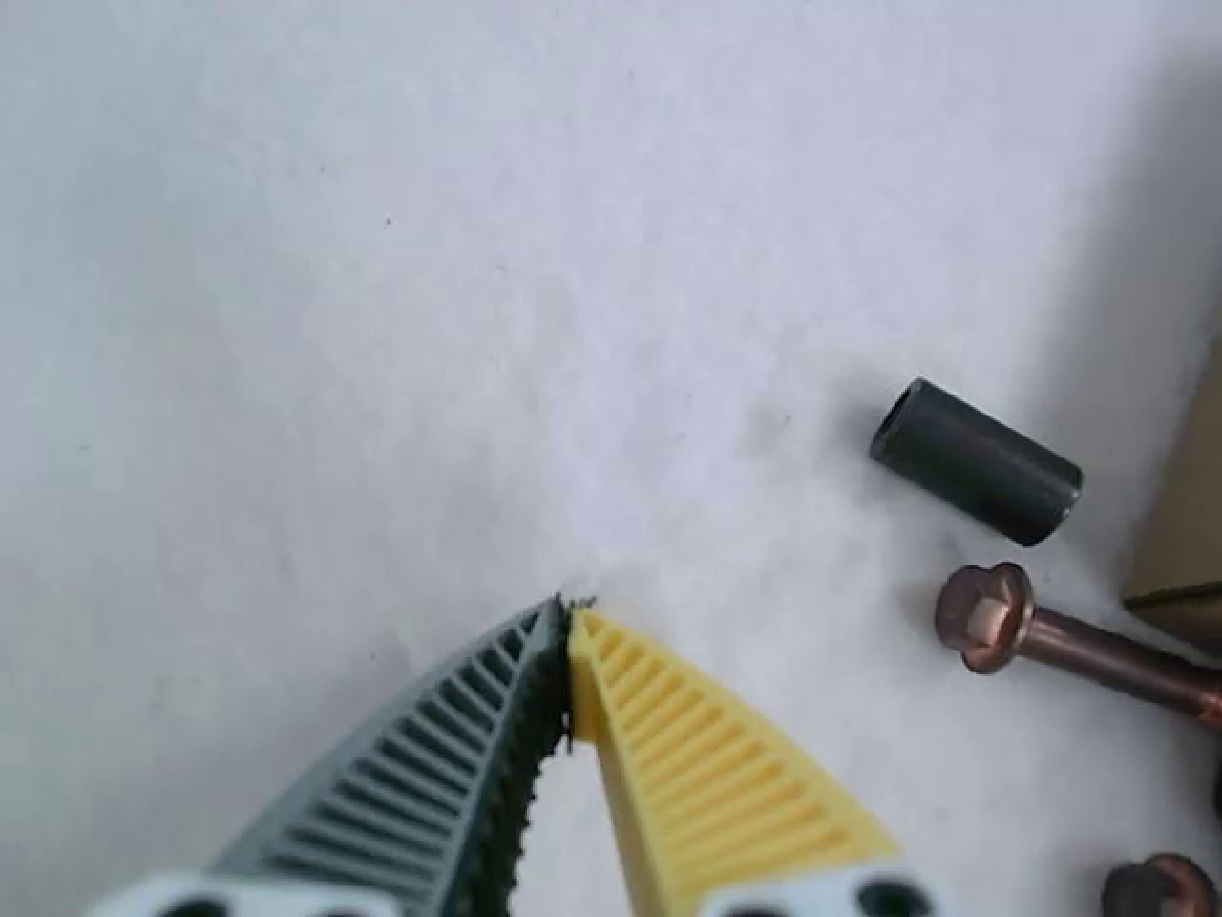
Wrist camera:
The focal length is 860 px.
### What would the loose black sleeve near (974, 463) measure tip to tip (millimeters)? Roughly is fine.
35 millimetres

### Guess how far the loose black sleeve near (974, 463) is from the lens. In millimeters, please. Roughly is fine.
156 millimetres

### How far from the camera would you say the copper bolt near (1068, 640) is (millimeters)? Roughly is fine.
152 millimetres

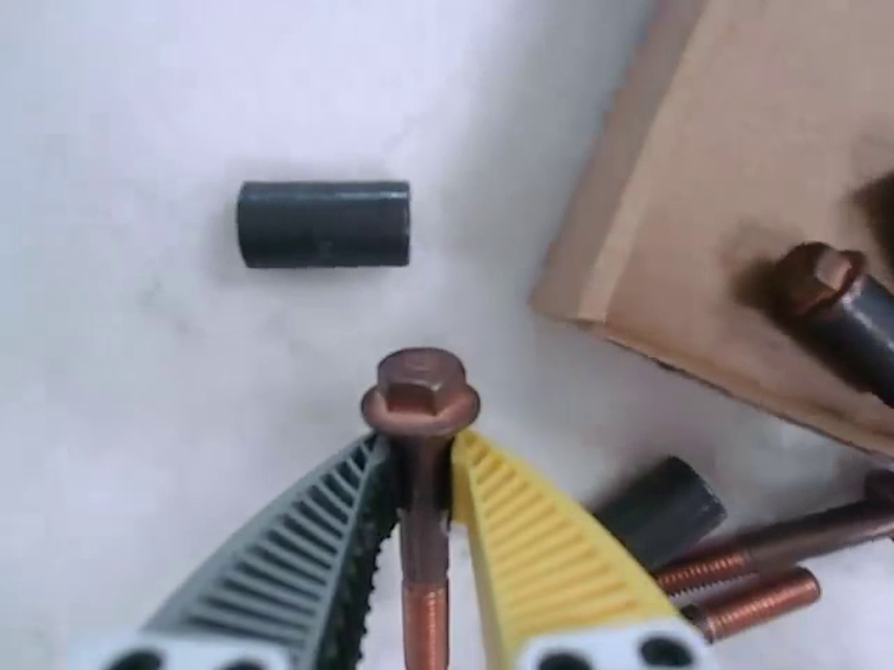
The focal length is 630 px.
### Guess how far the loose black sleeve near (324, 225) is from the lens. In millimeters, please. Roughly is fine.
130 millimetres

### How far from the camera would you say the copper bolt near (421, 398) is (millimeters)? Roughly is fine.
113 millimetres

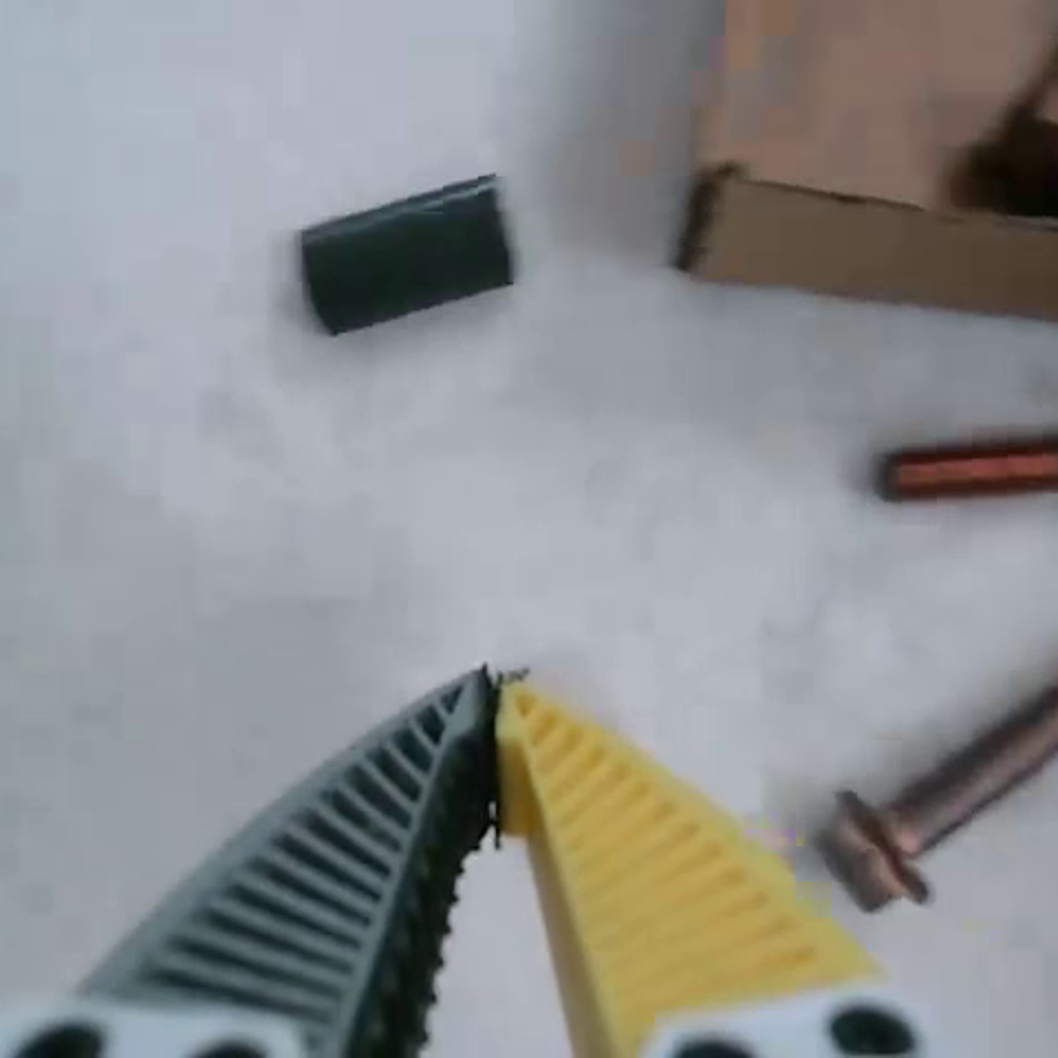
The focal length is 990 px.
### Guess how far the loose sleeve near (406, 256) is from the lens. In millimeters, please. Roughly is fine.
155 millimetres

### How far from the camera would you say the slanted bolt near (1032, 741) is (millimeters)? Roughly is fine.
153 millimetres

